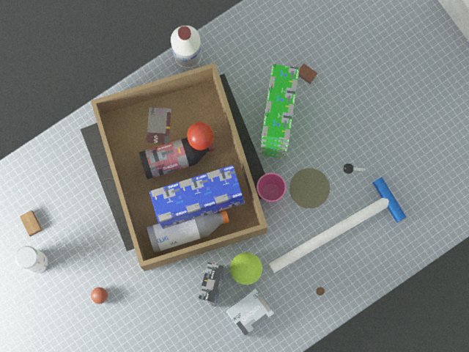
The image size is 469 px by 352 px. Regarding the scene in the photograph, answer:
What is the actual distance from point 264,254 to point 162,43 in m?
1.261

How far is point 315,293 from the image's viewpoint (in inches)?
106.45

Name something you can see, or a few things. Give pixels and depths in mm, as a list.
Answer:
- cup (271,187): 2740 mm

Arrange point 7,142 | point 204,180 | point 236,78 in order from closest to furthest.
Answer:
point 204,180
point 236,78
point 7,142

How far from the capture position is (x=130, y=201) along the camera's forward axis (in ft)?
8.987

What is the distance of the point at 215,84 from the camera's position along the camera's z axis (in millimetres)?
2780

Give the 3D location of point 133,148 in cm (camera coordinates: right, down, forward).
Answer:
(-24.0, -6.5, 276.0)

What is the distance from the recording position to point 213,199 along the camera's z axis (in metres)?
2.606

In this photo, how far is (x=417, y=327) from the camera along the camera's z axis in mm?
3621

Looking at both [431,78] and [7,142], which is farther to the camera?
[7,142]

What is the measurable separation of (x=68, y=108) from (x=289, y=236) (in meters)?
1.269

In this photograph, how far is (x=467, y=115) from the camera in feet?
9.094

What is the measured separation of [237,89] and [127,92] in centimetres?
28.2

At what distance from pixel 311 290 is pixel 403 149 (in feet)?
1.311

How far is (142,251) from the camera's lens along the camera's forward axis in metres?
2.700

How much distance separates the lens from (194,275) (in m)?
2.713

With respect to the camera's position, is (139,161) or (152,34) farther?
(152,34)

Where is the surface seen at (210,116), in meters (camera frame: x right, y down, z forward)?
(-0.057, -0.143, 2.772)
